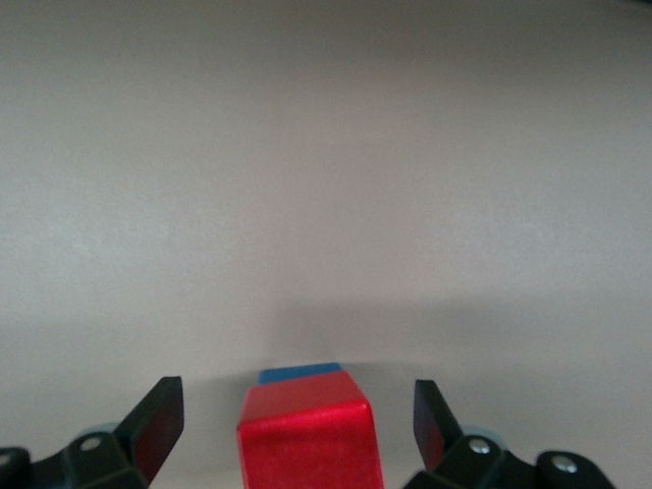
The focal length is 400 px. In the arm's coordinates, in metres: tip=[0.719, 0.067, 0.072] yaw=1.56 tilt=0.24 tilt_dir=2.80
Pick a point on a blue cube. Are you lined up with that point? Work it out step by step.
Blue cube: pixel (300, 373)
Going straight down, the gripper lands at: (302, 389)
Offset right in the picture ≈ 0.000 m
Offset up in the picture ≈ -0.006 m, after correcting for the viewing angle (in raw pixels, the point is above the landing spot)
Picture right, in the arm's axes = (cos(yaw), sin(yaw)) = (cos(1.56), sin(1.56)) = (0.011, 1.000)
Picture up, in the arm's axes = (-sin(yaw), cos(yaw)) = (-1.000, 0.011)
Move = offset right × picture right + offset up × picture up = 0.000 × (0.011, 1.000) + (-0.006) × (-1.000, 0.011) = (0.006, 0.000) m
Target = tip + move = (0.719, 0.067) + (0.006, 0.000) = (0.725, 0.067) m
Distance to move = √(0.006² + 0.000²) = 0.006 m
Lined up (within 0.02 m)? 0.006 < 0.02, so yes
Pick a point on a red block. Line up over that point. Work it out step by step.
Red block: pixel (309, 439)
Going straight down, the gripper lands at: (302, 389)
Offset right in the picture ≈ 0.002 m
Offset up in the picture ≈ -0.014 m
Picture right, in the arm's axes = (cos(yaw), sin(yaw)) = (cos(1.56), sin(1.56)) = (0.011, 1.000)
Picture up, in the arm's axes = (-sin(yaw), cos(yaw)) = (-1.000, 0.011)
Move = offset right × picture right + offset up × picture up = 0.002 × (0.011, 1.000) + (-0.014) × (-1.000, 0.011) = (0.014, 0.002) m
Target = tip + move = (0.719, 0.067) + (0.014, 0.002) = (0.733, 0.069) m
Distance to move = √(0.014² + 0.002²) = 0.014 m
Lined up to begin with (within 0.02 m)? 0.014 < 0.02, so yes
